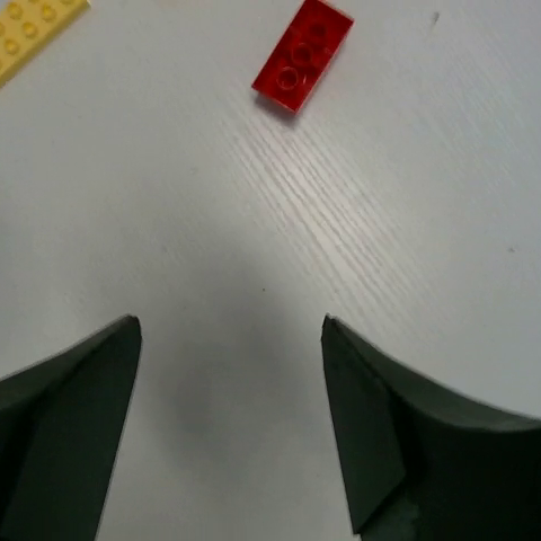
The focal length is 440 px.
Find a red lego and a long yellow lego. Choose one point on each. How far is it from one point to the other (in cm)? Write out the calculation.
Red lego: pixel (312, 38), depth ≈ 25.3 cm
Long yellow lego: pixel (12, 36), depth ≈ 28.1 cm
Offset in the image plane ≈ 18.9 cm
Depth offset = 28.1 - 25.3 = 2.8 cm
Total distance = sqrt(offset in the image plane^2 + depth offset^2) = sqrt(18.9^2 + 2.8^2) = 19.1 cm
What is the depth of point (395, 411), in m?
0.078
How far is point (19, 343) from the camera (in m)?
0.304
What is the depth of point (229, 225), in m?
0.287
